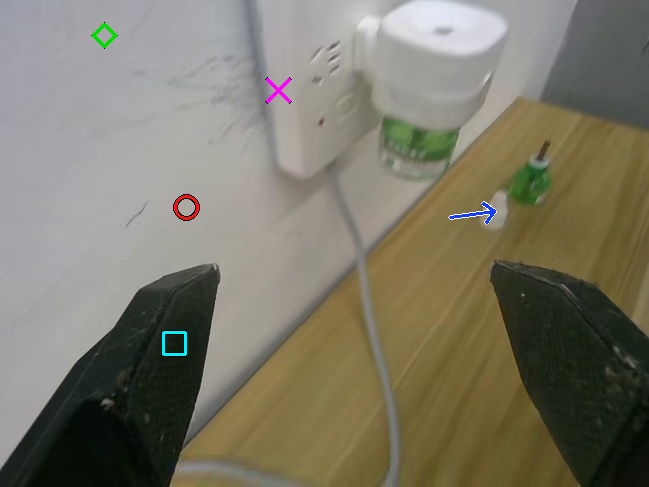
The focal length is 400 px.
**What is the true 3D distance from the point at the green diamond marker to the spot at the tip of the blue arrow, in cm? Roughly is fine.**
The 3D distance between the point at the green diamond marker and the spot at the tip of the blue arrow comes to 40 centimetres.

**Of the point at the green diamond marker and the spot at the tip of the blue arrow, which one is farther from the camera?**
Between the spot at the tip of the blue arrow and the point at the green diamond marker, the one lying at greater depth is the spot at the tip of the blue arrow.

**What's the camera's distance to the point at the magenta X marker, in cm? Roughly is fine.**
The estimated depth of the point at the magenta X marker from the camera is 20 centimetres.

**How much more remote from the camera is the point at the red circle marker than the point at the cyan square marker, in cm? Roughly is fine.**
In this image, the point at the red circle marker is behind the point at the cyan square marker by roughly 15 centimetres.

